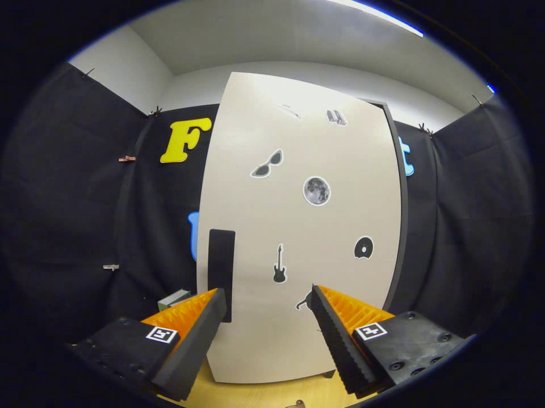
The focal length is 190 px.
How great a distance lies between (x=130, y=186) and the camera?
732 millimetres

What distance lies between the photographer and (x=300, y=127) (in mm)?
275

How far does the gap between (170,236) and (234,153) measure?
0.630 metres

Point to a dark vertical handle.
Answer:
(221, 266)

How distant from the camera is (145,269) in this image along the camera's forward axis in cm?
65.6

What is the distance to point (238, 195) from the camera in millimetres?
248

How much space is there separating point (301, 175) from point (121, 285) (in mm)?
960

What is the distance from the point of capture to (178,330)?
6.9 cm

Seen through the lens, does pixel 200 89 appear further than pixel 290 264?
Yes

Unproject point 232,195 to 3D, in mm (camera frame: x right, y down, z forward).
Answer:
(-54, -14, 247)

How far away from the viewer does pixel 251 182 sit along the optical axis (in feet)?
0.831

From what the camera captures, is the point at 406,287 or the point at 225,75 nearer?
the point at 406,287

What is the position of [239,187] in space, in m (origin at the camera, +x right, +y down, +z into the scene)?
(-0.045, -0.026, 0.250)

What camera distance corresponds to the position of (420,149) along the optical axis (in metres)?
0.781

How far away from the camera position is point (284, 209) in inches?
10.09

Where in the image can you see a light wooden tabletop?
(264,394)

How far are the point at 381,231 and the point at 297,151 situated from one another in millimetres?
205

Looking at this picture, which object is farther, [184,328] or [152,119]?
[152,119]

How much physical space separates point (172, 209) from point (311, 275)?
27.28 inches
